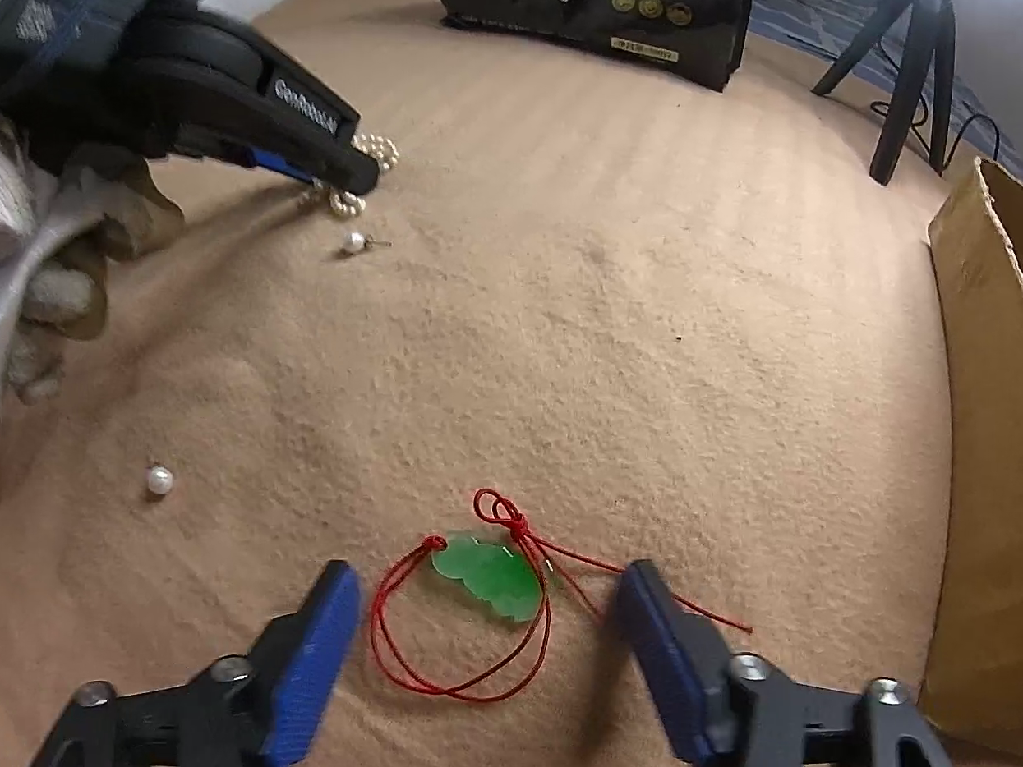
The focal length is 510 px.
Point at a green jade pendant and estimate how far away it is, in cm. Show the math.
Pixel: (489, 574)
Edge pixels: (447, 541), (537, 604)
Size in pixels = sqrt((537 - 447)**2 + (604 - 541)**2) = 110 px
Real size ~ 2.7 cm
Distance = focal length * real size / size in pixels = 510 * 2.7 / 110 = 12.5 cm
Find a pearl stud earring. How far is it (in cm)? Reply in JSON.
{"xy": [357, 243], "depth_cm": 17.3}
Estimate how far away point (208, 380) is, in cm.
15.5
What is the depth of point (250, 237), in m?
0.186
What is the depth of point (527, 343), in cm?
15.3
